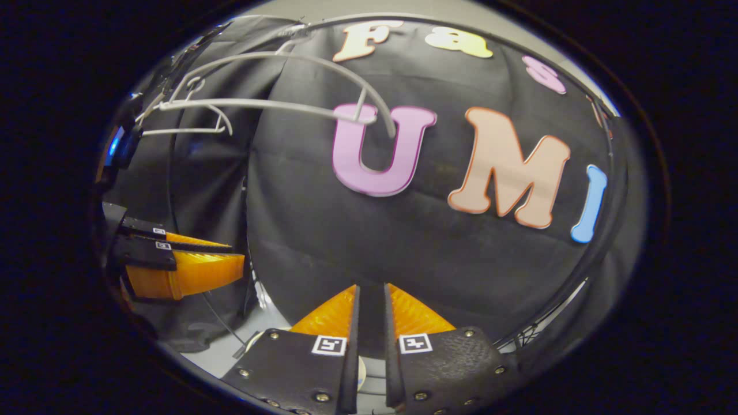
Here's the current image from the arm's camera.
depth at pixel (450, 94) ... 368 millimetres
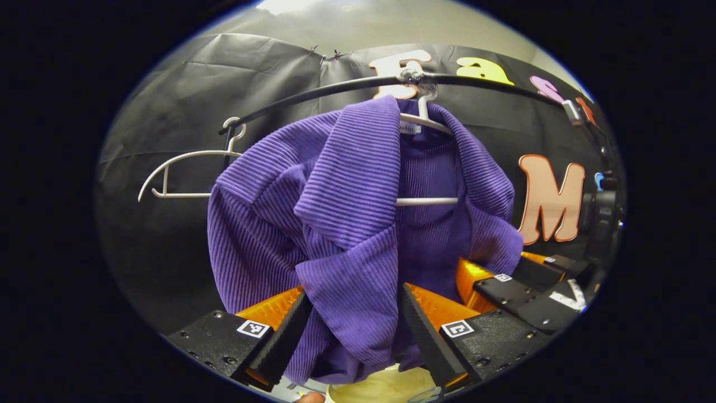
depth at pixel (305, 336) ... 110 millimetres
